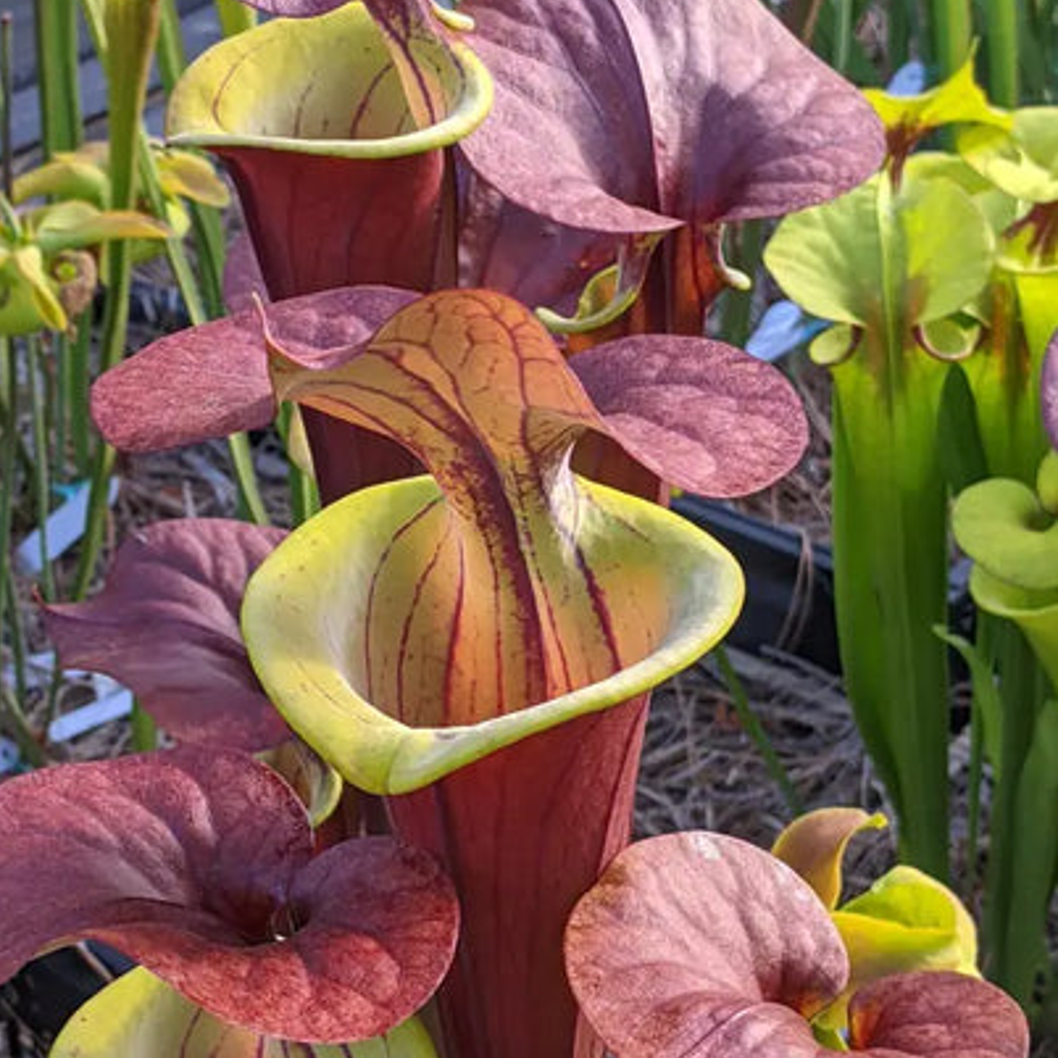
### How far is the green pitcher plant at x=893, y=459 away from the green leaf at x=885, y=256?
60 mm

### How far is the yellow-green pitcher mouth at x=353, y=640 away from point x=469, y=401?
53 mm

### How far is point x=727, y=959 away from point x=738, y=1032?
18 mm

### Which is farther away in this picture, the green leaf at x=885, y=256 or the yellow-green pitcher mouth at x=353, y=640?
the green leaf

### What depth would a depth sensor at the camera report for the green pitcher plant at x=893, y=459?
722 mm

